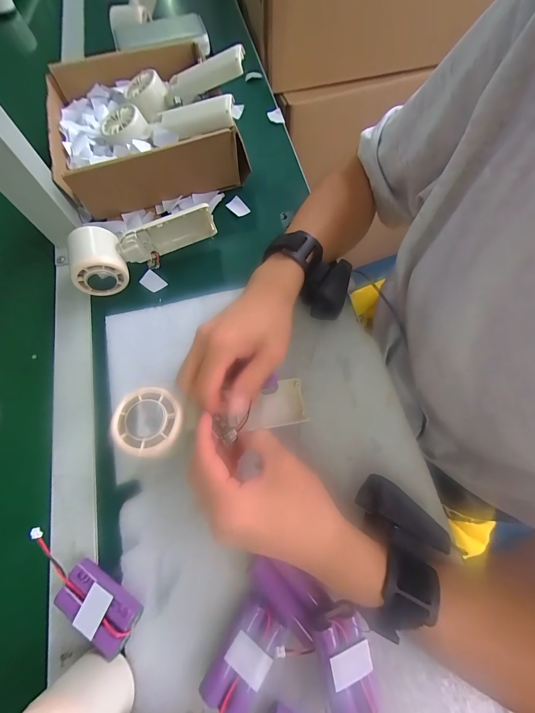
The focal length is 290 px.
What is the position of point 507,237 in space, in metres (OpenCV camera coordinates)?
(0.161, -0.079, 0.193)

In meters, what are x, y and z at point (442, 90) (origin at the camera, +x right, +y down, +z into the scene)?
(0.142, -0.216, 0.234)

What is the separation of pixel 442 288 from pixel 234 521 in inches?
9.68

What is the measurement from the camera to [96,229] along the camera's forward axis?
309 millimetres

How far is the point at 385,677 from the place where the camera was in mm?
215

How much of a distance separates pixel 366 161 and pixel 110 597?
46.3 cm

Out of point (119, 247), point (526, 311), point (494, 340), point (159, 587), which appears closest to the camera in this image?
point (526, 311)

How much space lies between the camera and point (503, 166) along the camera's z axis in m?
0.194

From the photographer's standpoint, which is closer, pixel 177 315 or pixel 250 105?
pixel 177 315

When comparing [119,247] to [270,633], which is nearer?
[270,633]

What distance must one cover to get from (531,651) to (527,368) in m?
0.179

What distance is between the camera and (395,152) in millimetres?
278

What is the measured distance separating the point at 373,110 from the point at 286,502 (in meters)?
0.793

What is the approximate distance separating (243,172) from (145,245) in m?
0.166

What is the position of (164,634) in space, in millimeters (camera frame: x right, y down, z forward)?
(-81, 218, 227)

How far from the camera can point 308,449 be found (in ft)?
0.901

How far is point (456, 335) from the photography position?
0.790 ft

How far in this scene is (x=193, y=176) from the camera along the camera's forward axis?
360 millimetres

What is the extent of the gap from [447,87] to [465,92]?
0.023 metres

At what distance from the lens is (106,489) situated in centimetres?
26.9

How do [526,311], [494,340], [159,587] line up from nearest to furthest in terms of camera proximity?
[526,311], [494,340], [159,587]

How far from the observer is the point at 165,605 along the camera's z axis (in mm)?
234

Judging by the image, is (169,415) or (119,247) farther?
(119,247)
